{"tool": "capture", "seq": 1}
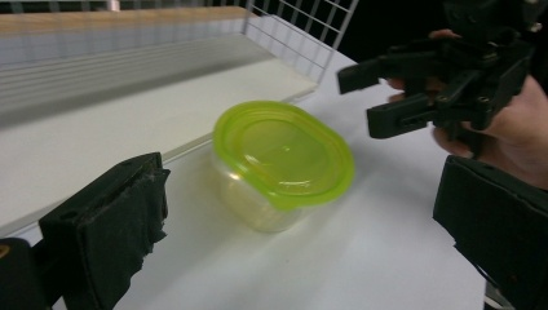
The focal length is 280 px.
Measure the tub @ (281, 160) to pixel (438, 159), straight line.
Roughly 11.2 in.
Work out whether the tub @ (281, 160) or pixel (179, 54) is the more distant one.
Pixel (179, 54).
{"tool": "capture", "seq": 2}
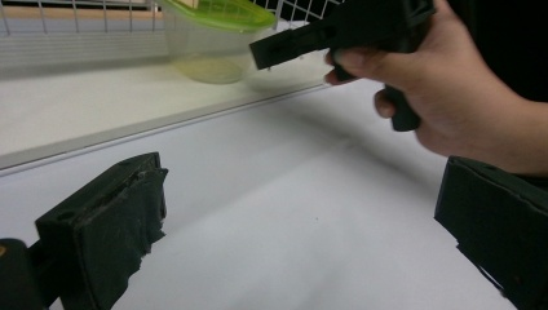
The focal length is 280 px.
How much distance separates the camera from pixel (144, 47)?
Roughly 11.3 in.
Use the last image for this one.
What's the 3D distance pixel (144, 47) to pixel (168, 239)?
Roughly 8.7 in.
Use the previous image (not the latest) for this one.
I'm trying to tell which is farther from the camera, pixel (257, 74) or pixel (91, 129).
Pixel (257, 74).
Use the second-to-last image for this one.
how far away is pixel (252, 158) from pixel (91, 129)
Roughly 5.3 in.
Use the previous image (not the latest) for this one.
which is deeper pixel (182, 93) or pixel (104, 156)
Pixel (182, 93).
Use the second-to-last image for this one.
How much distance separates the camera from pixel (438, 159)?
Roughly 15.0 in.
